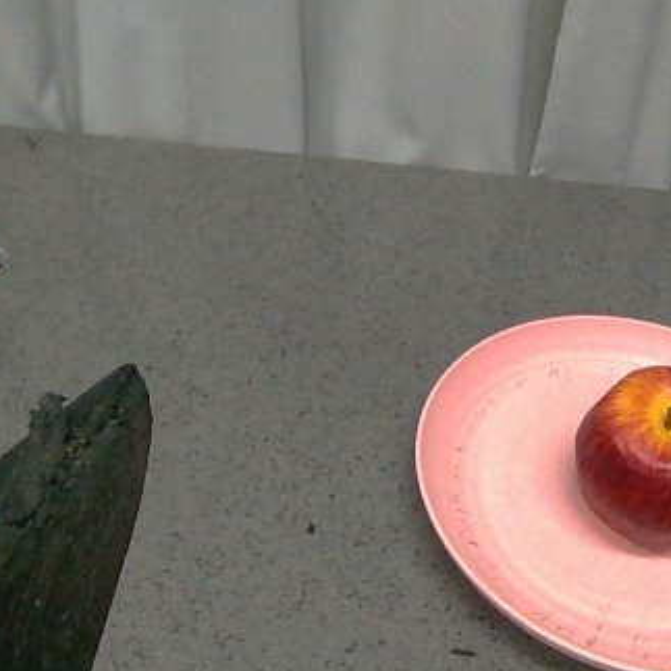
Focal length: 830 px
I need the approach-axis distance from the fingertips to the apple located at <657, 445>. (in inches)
around 7.9 inches
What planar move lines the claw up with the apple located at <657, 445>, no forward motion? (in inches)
right: 4.1 inches, then down: 8.0 inches
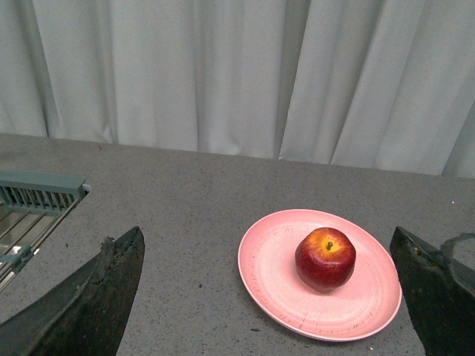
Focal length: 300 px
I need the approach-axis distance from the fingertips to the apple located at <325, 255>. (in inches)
around 7.9 inches
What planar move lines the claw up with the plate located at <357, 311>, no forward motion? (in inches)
right: 5.9 inches, then down: 10.8 inches
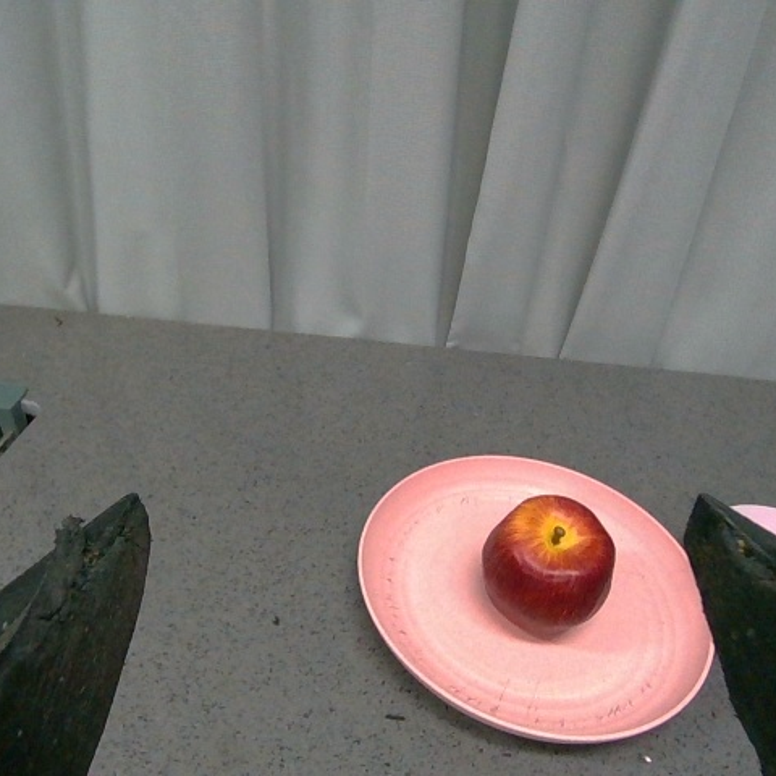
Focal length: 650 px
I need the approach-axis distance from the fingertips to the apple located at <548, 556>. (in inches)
around 7.9 inches
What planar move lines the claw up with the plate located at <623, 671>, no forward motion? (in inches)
right: 6.2 inches, then down: 10.8 inches
